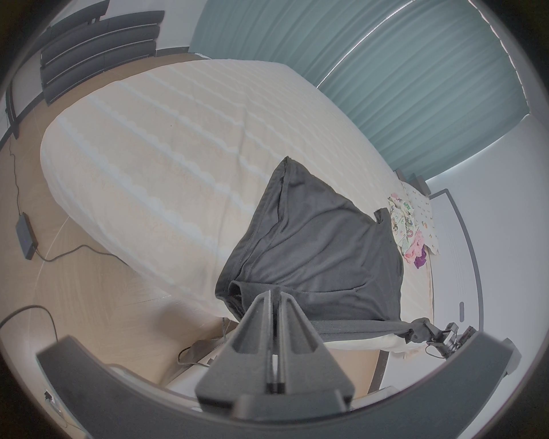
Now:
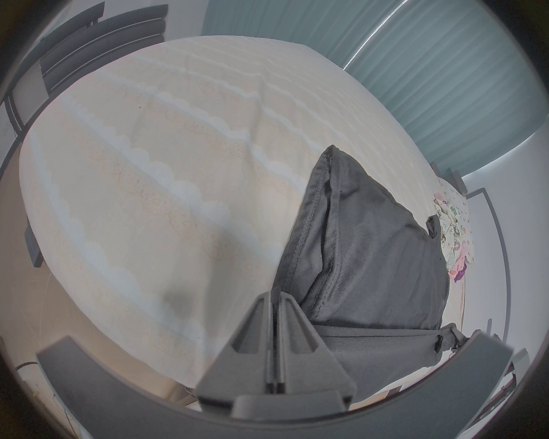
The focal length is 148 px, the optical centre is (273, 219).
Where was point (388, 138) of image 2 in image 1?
[343, 148]
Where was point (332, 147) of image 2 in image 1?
[287, 157]
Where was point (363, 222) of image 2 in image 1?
[305, 200]
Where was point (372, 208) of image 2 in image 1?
[313, 194]
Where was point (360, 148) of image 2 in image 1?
[312, 157]
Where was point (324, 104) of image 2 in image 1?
[288, 126]
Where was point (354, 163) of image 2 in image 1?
[301, 166]
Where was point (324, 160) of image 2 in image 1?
[282, 165]
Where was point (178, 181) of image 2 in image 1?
[203, 171]
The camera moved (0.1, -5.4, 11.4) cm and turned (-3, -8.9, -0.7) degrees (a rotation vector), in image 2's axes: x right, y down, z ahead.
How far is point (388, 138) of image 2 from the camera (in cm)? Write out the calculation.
In image 1: (343, 148)
Lens distortion: too large to triangulate
Estimated depth: about 38.6 cm
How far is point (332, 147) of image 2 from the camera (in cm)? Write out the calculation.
In image 1: (287, 157)
Lens distortion: too large to triangulate
Estimated depth: about 17.8 cm
